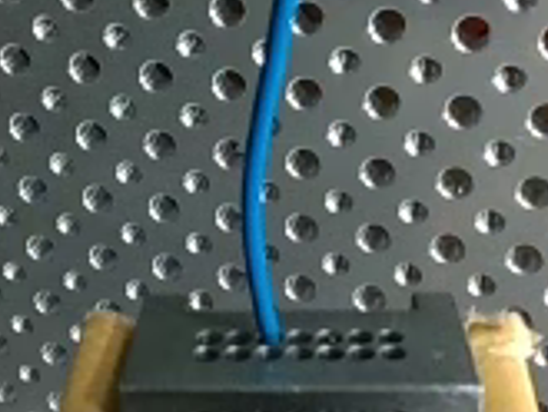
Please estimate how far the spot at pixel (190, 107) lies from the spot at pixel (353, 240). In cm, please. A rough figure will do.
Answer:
6 cm
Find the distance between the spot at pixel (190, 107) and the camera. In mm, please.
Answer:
267 mm
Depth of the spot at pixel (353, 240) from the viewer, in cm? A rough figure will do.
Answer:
27 cm
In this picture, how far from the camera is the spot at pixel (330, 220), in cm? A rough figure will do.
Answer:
27 cm
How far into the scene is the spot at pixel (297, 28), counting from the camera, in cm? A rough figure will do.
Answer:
25 cm
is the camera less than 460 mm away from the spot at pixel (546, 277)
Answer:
yep
